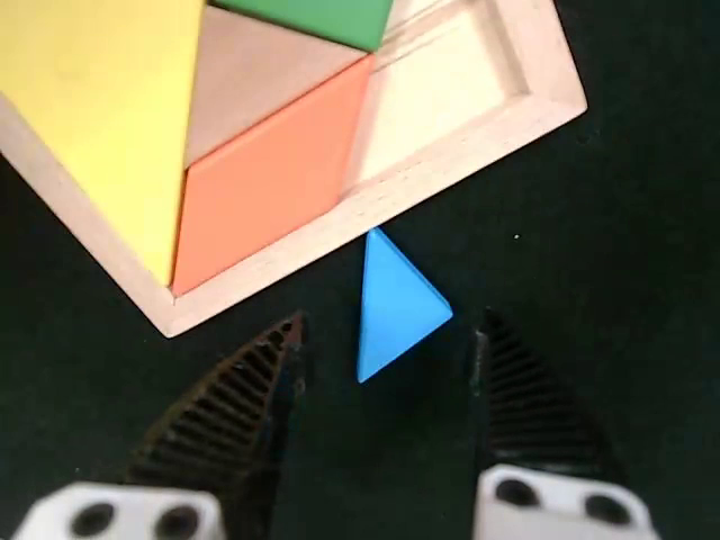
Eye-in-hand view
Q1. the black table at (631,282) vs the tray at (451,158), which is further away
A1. black table

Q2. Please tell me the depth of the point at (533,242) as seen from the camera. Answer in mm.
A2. 142

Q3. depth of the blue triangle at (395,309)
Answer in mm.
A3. 144

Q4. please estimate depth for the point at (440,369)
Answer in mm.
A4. 159

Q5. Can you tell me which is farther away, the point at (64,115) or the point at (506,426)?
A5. point at (64,115)

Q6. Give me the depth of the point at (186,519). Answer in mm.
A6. 74

